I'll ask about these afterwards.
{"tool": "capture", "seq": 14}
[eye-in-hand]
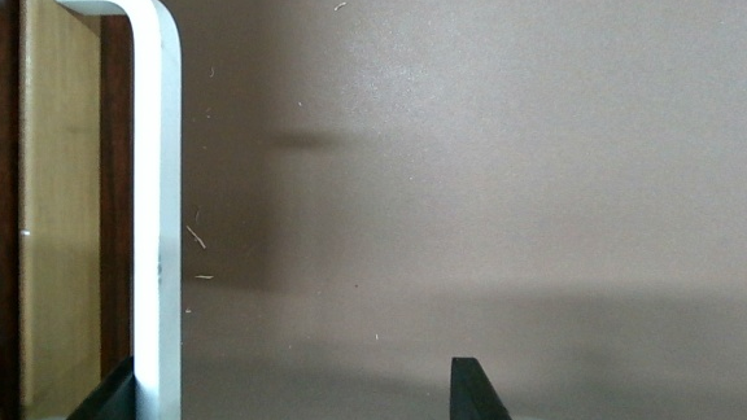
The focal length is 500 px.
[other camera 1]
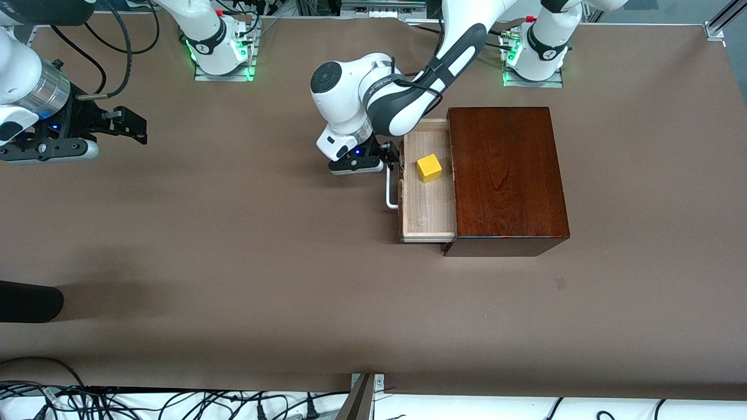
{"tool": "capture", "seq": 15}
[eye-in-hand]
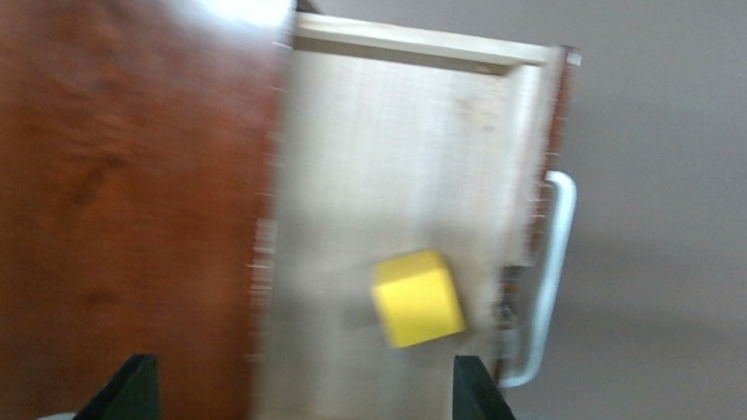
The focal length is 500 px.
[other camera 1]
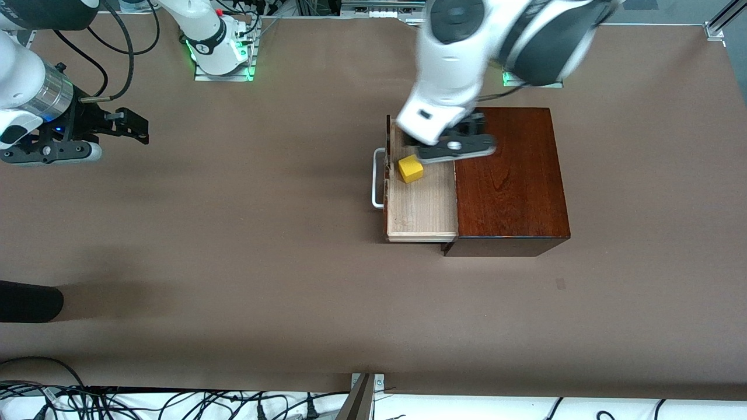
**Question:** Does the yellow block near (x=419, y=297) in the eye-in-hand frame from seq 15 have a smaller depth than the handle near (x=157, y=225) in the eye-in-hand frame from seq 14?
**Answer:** no

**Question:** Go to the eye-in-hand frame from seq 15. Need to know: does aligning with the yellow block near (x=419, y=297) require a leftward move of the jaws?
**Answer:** no

